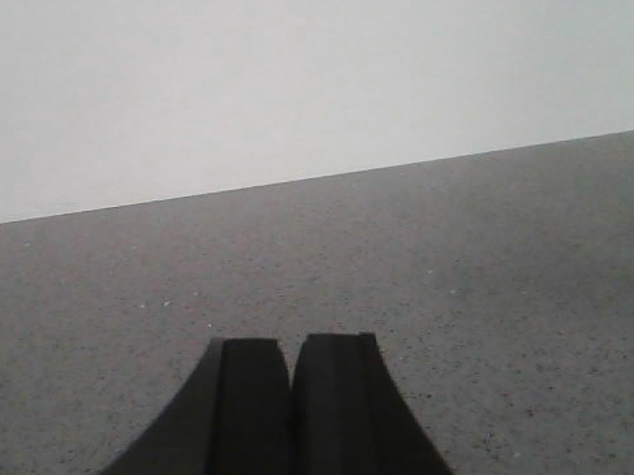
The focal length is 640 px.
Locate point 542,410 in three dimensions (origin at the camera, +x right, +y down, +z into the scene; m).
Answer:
(0.100, 0.077, 0.298)

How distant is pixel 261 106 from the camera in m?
0.667

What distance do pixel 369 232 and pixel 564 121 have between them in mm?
313

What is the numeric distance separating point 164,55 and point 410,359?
0.435 metres

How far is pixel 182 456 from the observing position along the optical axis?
3.12 inches

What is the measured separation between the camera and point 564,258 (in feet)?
1.456

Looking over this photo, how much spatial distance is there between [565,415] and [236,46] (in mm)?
482

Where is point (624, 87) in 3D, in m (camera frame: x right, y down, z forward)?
(0.326, -0.160, 0.702)

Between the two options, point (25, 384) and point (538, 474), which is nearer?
point (538, 474)

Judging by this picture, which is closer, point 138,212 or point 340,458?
point 340,458

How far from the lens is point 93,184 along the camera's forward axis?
67.7 cm

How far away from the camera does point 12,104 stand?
0.638 meters

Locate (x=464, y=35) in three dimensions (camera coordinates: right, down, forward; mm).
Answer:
(150, -207, 664)

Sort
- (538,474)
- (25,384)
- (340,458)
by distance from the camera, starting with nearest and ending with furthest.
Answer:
(340,458) → (538,474) → (25,384)

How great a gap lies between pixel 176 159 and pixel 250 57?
0.435ft

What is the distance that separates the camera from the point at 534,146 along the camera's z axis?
708 mm

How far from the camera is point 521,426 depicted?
0.289m

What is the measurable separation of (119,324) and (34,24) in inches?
14.26

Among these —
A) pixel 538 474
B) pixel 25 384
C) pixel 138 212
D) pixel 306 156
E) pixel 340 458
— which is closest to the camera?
pixel 340 458

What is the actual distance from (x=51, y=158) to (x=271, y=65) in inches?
9.78

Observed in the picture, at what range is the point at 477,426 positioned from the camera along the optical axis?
29.2cm

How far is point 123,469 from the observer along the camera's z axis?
3.03 inches

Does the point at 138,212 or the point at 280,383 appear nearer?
the point at 280,383
